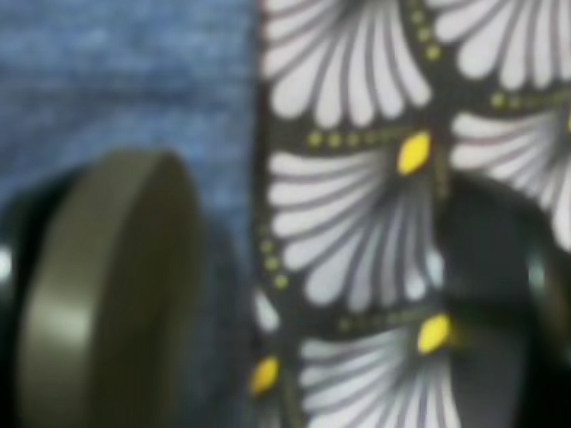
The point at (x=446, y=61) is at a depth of one hundred thirteen millimetres.
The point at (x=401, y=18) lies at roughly one hundred thirteen millimetres from the camera.
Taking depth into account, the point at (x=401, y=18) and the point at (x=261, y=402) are fifty-eight millimetres apart.
